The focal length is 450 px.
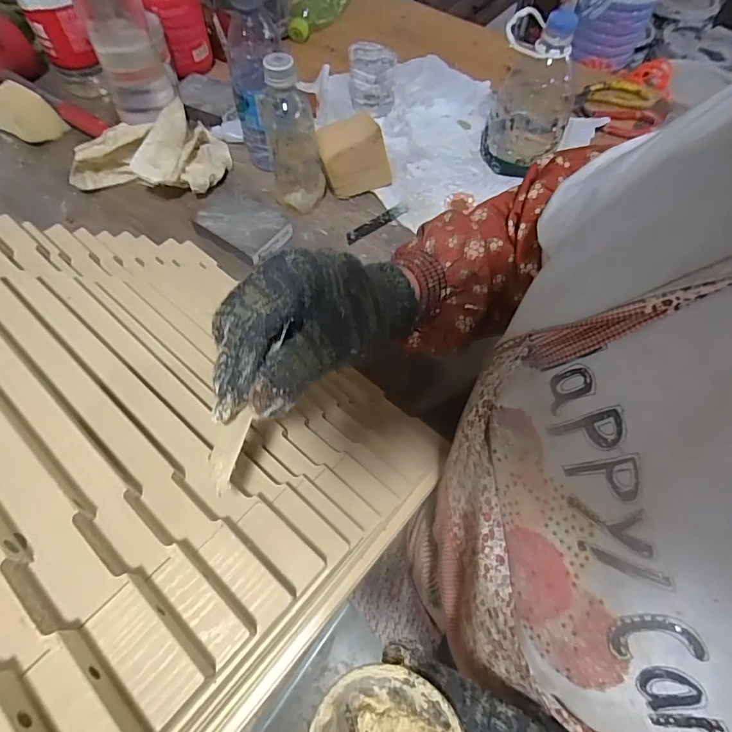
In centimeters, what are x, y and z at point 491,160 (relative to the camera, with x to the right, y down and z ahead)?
(16.6, -27.1, 59.8)

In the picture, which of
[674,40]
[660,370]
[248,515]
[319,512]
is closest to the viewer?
[660,370]

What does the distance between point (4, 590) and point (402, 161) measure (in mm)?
600

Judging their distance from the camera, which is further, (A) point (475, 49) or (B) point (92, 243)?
(A) point (475, 49)

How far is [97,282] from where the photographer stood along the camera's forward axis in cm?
37.0

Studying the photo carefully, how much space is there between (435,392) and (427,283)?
17.9cm

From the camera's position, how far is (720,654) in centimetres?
16.9

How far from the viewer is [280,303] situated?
0.732 ft

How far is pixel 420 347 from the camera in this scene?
0.340m

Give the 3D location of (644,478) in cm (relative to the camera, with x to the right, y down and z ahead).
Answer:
(11.9, 4.8, 19.2)

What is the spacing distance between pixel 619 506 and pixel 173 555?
0.200 metres

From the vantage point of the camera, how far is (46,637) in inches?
6.46

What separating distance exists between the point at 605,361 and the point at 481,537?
11.9 centimetres

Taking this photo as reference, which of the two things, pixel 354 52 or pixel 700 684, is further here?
pixel 354 52

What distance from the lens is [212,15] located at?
0.684 m

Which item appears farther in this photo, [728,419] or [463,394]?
[463,394]

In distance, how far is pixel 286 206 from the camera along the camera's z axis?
0.562 meters

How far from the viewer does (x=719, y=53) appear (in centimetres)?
153.6

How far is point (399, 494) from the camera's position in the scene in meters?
0.317

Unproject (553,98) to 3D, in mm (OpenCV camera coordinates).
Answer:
(232, -332, 560)

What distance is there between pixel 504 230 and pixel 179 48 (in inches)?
23.75

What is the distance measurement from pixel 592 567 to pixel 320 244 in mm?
445

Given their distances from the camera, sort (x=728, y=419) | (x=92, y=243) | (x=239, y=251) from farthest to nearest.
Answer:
1. (x=239, y=251)
2. (x=92, y=243)
3. (x=728, y=419)
